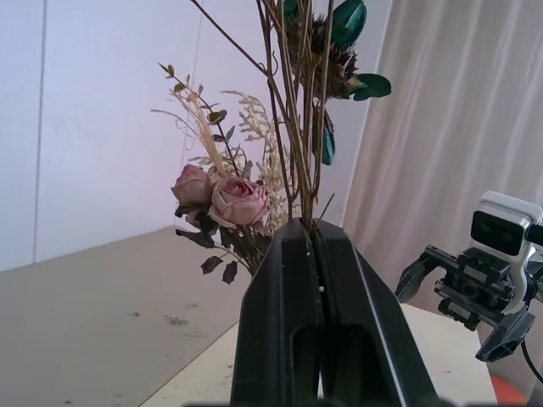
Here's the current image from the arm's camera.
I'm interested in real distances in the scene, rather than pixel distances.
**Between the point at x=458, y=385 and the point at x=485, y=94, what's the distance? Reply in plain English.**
Best guess: 127.1 cm.

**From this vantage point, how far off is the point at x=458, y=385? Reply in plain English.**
Around 50.8 cm.

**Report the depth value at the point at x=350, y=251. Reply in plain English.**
Close to 7.4 cm.

